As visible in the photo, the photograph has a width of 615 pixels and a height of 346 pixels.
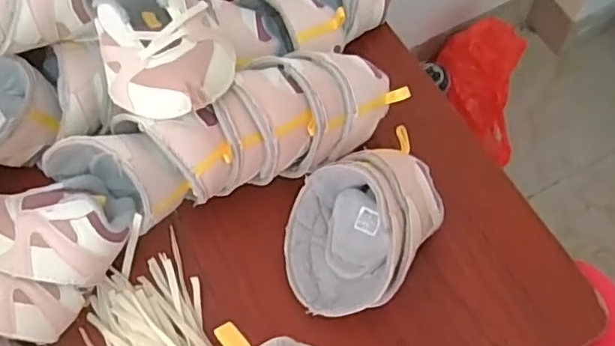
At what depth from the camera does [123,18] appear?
44.8 centimetres

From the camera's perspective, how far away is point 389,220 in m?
0.457

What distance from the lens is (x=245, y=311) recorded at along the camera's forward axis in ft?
1.674

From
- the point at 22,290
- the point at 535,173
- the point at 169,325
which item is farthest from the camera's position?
the point at 535,173

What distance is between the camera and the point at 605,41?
4.267ft

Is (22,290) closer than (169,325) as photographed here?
Yes

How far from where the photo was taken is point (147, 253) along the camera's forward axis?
52.8 cm

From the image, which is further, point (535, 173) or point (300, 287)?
point (535, 173)

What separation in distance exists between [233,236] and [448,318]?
201 millimetres

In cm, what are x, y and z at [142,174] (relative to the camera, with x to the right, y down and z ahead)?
(-13.0, 0.1, 46.4)

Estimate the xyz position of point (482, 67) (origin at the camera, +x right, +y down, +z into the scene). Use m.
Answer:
(0.306, -0.184, 1.029)

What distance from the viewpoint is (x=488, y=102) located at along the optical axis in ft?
3.411

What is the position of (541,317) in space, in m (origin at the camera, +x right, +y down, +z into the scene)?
(0.199, 0.122, 0.499)

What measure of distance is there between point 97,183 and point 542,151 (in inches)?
37.60

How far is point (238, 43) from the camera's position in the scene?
1.725ft

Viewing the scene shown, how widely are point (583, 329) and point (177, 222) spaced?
1.197 ft

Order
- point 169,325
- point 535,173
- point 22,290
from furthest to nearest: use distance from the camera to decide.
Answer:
point 535,173 > point 169,325 > point 22,290

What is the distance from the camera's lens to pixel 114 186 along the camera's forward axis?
1.768 feet

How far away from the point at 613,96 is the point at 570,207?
34.9cm

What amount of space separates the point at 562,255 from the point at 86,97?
1.454ft

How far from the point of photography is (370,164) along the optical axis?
47.8 centimetres

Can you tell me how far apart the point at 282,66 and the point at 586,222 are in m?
0.812
